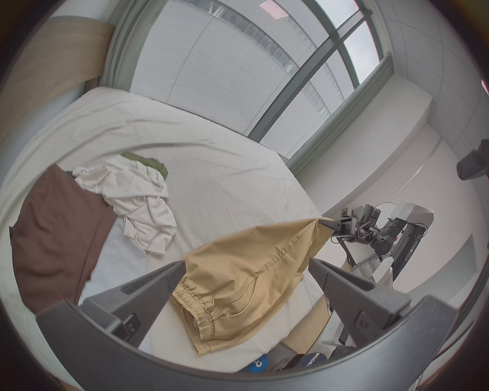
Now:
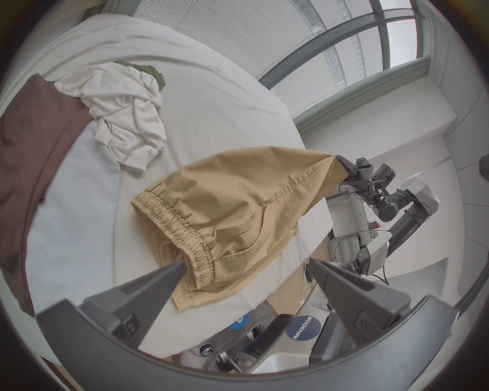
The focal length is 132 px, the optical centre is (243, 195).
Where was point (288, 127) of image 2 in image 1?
[282, 175]
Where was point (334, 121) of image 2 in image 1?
[325, 153]
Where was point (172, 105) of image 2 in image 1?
[177, 191]
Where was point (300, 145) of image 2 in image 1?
[296, 189]
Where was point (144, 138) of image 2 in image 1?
[160, 228]
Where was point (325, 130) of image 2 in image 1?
[319, 163]
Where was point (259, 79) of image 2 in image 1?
[248, 135]
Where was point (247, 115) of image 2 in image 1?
[241, 180]
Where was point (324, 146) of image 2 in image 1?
[322, 179]
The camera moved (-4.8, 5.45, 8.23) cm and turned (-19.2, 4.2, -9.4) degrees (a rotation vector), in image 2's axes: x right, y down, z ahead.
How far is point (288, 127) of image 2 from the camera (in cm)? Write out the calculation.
Match in image 1: (282, 175)
Lens distortion: too large to triangulate
Depth: about 98.1 cm
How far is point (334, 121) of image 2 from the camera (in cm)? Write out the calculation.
Match in image 1: (325, 153)
Lens distortion: too large to triangulate
Depth: about 158.9 cm
